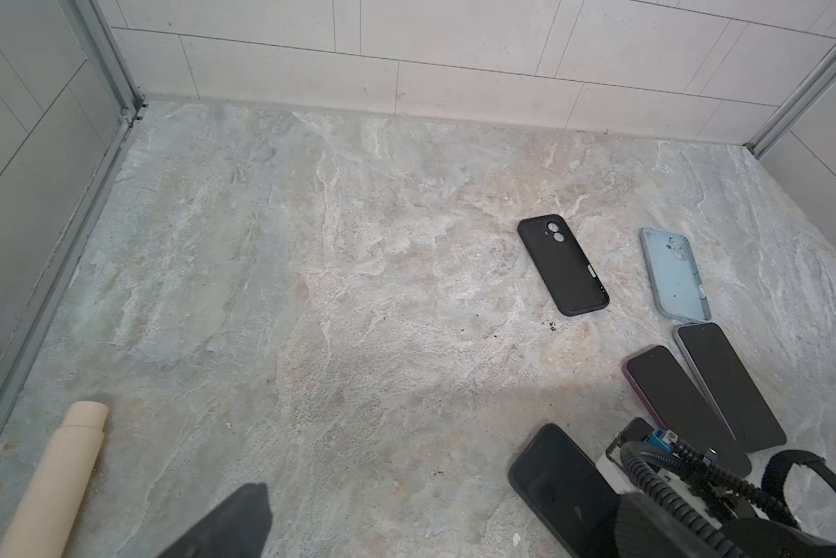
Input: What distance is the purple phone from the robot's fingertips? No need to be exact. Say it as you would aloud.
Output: forty-four centimetres
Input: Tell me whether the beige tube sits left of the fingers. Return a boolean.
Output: true
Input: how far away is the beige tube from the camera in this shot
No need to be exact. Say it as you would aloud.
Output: twenty-six centimetres
